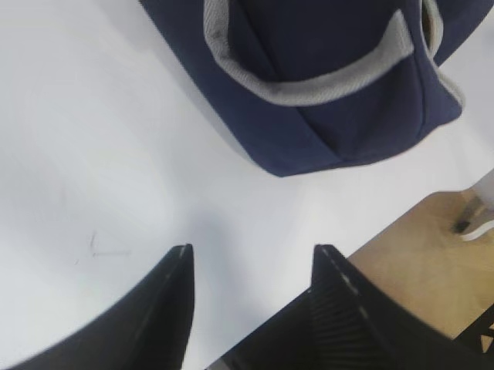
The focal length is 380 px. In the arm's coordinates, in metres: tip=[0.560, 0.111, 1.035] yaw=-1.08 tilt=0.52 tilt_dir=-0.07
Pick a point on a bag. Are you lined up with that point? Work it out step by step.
Bag: at (329, 84)
Going straight down, the gripper lands at: (173, 226)
Gap right in the image: about 0.069 m
Gap up in the image: about 0.093 m
Image right, in the arm's axes = (cos(yaw), sin(yaw)) = (cos(-1.08), sin(-1.08)) = (0.471, -0.882)
Image up, in the arm's axes = (-sin(yaw), cos(yaw)) = (0.882, 0.471)
Move = gap right * image right + gap up * image up = 0.069 * (0.471, -0.882) + 0.093 * (0.882, 0.471) = (0.115, -0.017) m
Goal = tip + move = (0.560, 0.111) + (0.115, -0.017) = (0.675, 0.094) m
Distance to move = sqrt(0.115^2 + (-0.017)^2) = 0.116 m
Lined up (within 0.02 m)? 0.116 >= 0.02, so no
